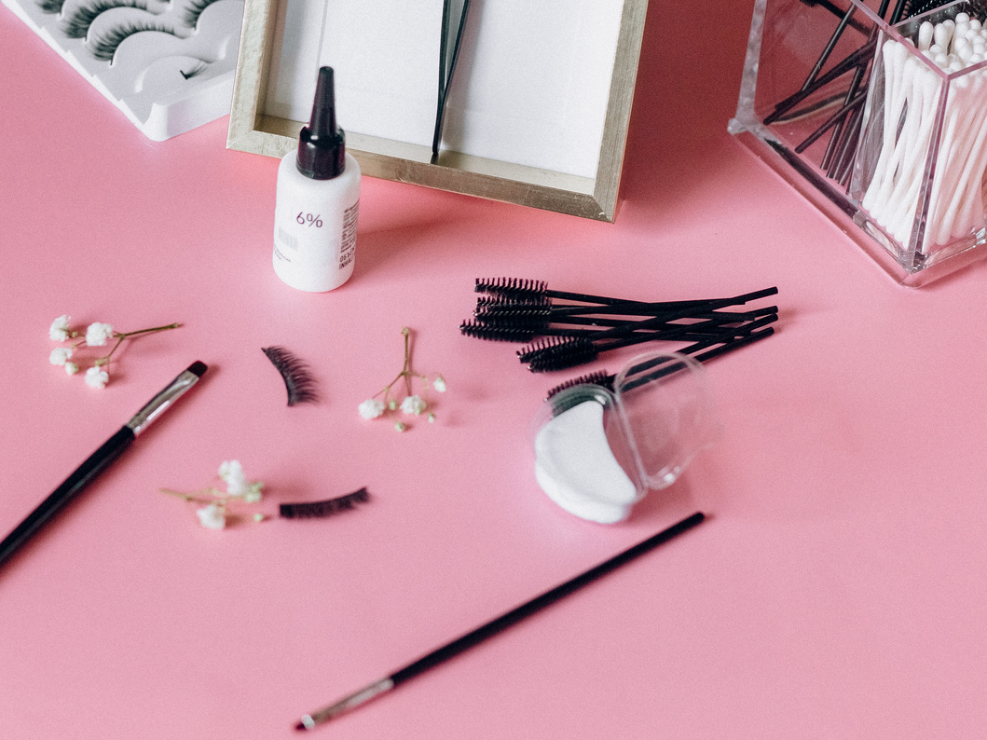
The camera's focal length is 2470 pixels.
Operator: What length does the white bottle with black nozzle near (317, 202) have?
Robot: 8 centimetres
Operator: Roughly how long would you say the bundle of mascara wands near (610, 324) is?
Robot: 11 centimetres
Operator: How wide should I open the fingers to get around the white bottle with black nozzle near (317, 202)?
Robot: 3 centimetres
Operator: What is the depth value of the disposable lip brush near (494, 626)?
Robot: 79 centimetres
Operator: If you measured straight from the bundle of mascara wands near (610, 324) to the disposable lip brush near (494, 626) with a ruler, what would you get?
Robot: 14 centimetres
